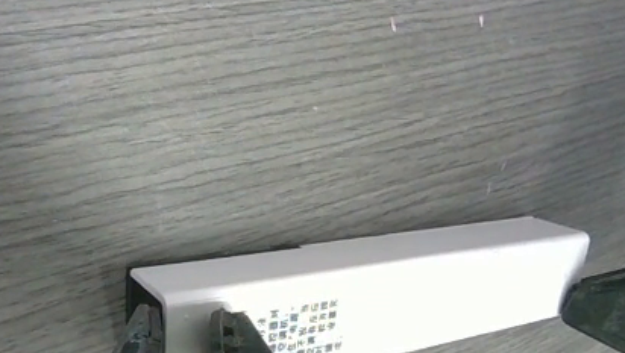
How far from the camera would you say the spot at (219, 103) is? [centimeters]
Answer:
16.4 centimeters
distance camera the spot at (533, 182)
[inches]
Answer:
9.6 inches
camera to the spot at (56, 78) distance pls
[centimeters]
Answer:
13.8 centimeters
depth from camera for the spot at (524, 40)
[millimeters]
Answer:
225 millimeters
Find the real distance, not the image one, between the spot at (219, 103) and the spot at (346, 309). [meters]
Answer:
0.061 meters
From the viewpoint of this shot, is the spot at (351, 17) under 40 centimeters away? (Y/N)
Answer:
Y
